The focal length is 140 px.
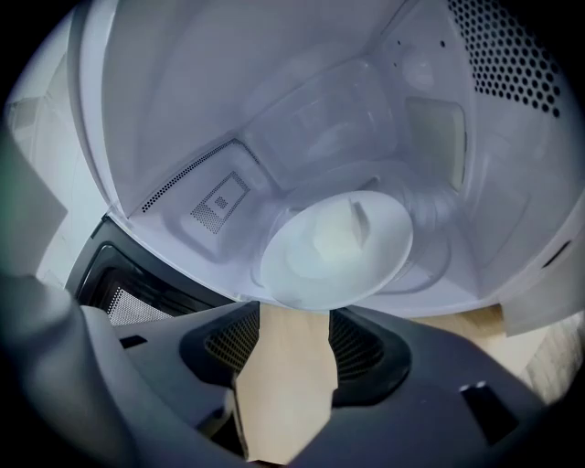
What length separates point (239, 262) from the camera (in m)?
0.219

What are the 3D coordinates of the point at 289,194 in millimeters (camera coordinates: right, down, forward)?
(-8, -89, 304)

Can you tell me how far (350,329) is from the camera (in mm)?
72

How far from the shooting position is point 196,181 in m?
0.180

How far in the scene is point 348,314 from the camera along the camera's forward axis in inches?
3.05

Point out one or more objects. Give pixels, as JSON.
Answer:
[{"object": "plate", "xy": [336, 249]}]

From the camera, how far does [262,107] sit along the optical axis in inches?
7.65

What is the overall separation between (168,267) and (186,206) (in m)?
0.089

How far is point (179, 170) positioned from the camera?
0.152 meters

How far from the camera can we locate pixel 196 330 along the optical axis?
0.053 meters

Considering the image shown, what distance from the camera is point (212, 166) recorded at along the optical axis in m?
0.202

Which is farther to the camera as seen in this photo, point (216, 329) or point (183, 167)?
point (183, 167)

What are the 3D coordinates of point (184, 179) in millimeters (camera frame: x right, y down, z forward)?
(-157, -78, 162)

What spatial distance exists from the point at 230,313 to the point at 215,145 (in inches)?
9.86

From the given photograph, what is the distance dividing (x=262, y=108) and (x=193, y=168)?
162mm

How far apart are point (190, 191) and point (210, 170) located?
0.053m
